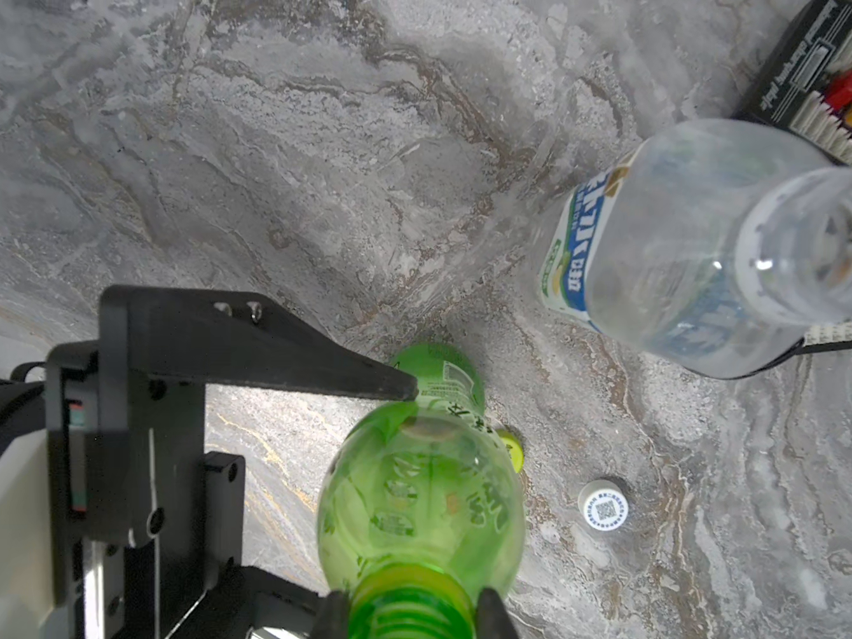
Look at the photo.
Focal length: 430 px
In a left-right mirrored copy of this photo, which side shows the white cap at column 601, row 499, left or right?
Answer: left
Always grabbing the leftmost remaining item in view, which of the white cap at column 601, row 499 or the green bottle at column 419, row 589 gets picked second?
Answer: the white cap
